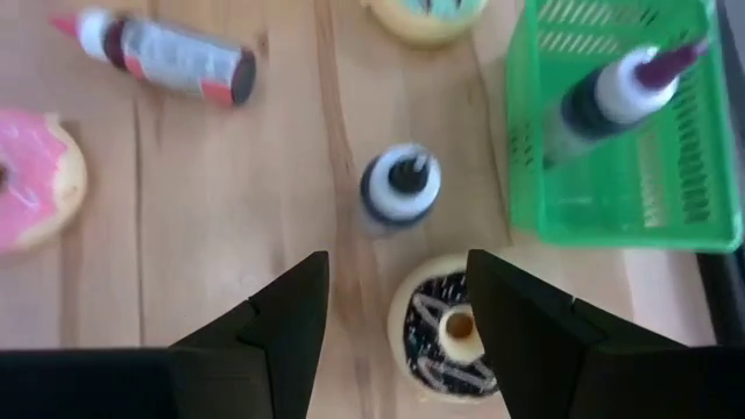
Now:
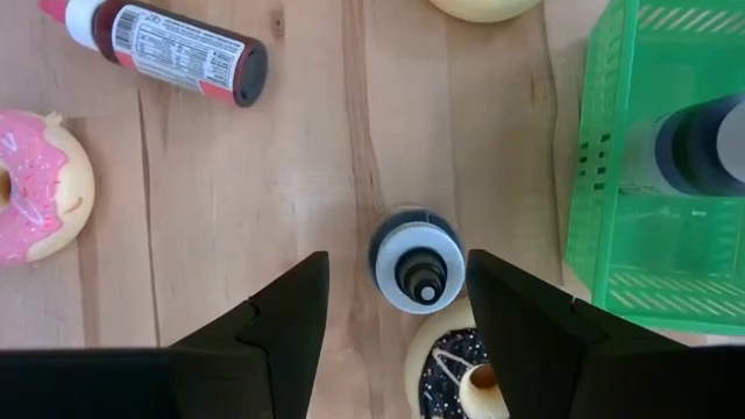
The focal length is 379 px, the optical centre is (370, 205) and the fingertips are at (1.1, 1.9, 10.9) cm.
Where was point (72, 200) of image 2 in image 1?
[68, 188]
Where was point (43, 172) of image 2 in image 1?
[43, 159]
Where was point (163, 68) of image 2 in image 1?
[168, 72]
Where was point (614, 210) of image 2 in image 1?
[541, 173]
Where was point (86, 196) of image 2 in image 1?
[80, 187]
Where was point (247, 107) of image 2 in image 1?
[237, 110]
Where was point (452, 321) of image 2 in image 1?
[427, 272]
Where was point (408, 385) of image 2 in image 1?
[393, 336]
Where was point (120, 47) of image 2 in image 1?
[130, 55]
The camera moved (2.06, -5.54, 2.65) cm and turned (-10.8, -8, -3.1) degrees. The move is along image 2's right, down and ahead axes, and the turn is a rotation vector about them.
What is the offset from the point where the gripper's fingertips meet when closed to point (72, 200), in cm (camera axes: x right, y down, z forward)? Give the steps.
Same point in image 1: (68, 188)
Lens distortion: small
Corrected for the turn = (68, 188) rotated by (10.8, 8, 3.1) degrees = (142, 106)
Shift in y = 106 - 200 = -94 px
Pixels from centre = 106 - 205 = -99 px
Depth = (focal length · move down - pixels from centre · move ahead) / shift = (379 · (-5.54) - (-99) · 2.65) / (-94) = (-2099.66 - (-262.35)) / (-94) = -1837.31 / (-94) = 19.5 cm
Right of the camera ≈ -15.5 cm
Down from the camera ≈ -0.2 cm
From the fingertips = (right, down, depth) - fingertips = (-15.5, -0.2, 19.5) - (1.1, 1.9, 10.9) = (-16.6, -2.1, 8.6) cm
Is that point where the fingertips would close? no
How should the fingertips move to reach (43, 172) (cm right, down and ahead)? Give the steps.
Same point in image 1: (43, 159)
Lens distortion: small
Corrected for the turn = (43, 159) rotated by (10.8, 8, 3.1) degrees = (119, 77)
Shift in y = 77 - 172 = -95 px
Pixels from centre = 77 - 205 = -128 px
Depth = (focal length · move down - pixels from centre · move ahead) / shift = (379 · (-5.54) - (-128) · 2.65) / (-95) = (-2099.66 - (-339.2)) / (-95) = -1760.46 / (-95) = 18.5 cm
Right of the camera ≈ -16.2 cm
Down from the camera ≈ -1.6 cm
From the fingertips = (right, down, depth) - fingertips = (-16.2, -1.6, 18.5) - (1.1, 1.9, 10.9) = (-17.3, -3.5, 7.6) cm
Is that point where the fingertips would close? no
